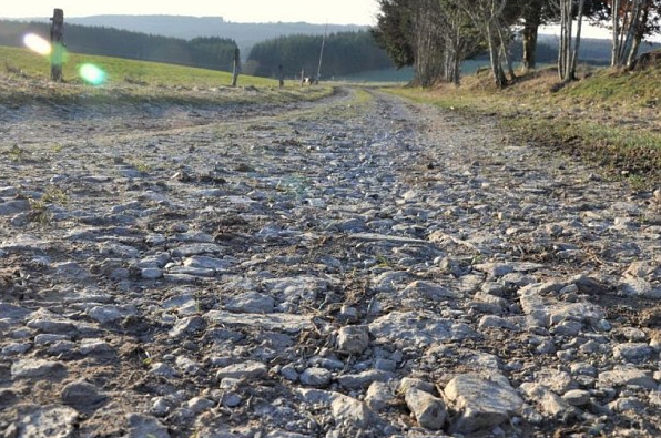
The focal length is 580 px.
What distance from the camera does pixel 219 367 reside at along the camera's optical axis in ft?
7.43

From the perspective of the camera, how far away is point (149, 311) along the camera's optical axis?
108 inches

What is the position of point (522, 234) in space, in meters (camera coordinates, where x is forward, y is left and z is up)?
(4.27, -1.42, -0.11)

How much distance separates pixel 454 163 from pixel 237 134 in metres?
4.35

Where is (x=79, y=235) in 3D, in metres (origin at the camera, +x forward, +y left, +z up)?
(3.74, 1.60, -0.11)

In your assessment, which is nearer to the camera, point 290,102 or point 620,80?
point 620,80

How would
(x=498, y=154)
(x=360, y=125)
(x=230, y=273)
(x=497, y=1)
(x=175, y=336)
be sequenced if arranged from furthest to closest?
1. (x=497, y=1)
2. (x=360, y=125)
3. (x=498, y=154)
4. (x=230, y=273)
5. (x=175, y=336)

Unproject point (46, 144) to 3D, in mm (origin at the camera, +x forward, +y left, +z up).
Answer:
(7784, 3767, 985)

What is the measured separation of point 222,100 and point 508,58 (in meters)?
18.4

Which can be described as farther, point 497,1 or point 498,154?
point 497,1

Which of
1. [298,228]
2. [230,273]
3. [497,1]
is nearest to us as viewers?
[230,273]

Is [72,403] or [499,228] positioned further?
[499,228]

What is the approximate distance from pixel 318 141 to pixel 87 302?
773cm

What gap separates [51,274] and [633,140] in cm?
792

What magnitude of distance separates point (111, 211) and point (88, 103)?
986 centimetres

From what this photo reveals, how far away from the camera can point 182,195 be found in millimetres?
5162

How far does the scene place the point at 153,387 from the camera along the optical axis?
6.89ft

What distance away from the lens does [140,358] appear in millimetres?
2304

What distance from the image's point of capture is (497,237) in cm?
418

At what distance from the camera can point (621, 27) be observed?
23.4m

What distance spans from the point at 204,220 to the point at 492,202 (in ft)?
8.63

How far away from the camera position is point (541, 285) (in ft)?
10.4

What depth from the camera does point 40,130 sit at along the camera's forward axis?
949 cm
